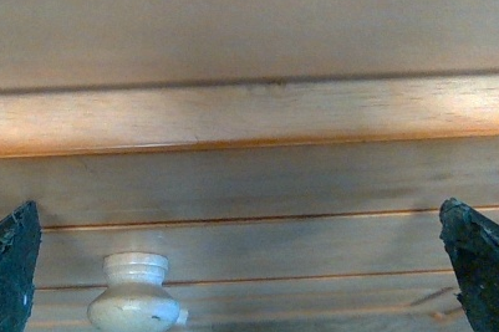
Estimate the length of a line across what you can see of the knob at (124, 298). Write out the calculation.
Real size ≈ 1.9 cm
Opposite edges: (87, 312), (163, 284)
Size in pixels = √((163 - 87)² + (312 - 284)²) = 81 px
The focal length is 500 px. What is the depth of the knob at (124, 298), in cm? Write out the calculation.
Depth = focal length · real size / size in pixels = 500 · 1.9 / 81 = 11.7 cm
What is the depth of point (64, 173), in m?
0.084
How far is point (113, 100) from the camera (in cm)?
7.5
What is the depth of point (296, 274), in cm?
14.1
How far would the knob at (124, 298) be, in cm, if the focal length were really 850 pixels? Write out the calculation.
Depth = focal length · real size / size in pixels = 850 · 1.9 / 81 = 19.9 cm
